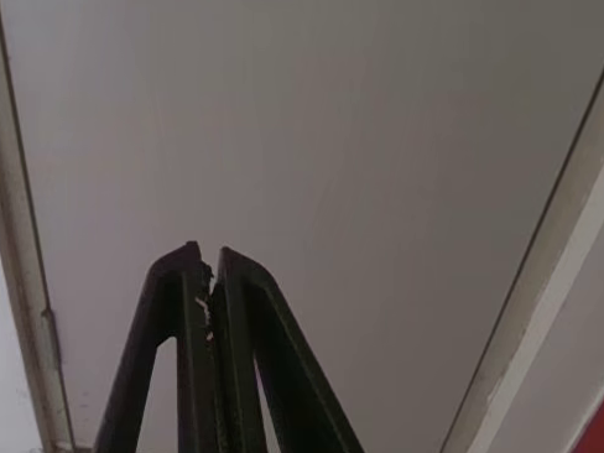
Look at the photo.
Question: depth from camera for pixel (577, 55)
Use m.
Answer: That's 0.740 meters.

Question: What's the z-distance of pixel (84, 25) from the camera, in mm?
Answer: It's about 709 millimeters away.

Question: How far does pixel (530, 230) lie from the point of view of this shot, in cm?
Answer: Estimated at 86.0 centimeters.

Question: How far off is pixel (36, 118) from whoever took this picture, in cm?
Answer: Somewhere near 77.1 centimeters.

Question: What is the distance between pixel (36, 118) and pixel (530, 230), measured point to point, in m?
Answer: Somewhere around 0.498 meters.

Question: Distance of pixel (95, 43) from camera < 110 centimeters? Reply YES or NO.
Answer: YES

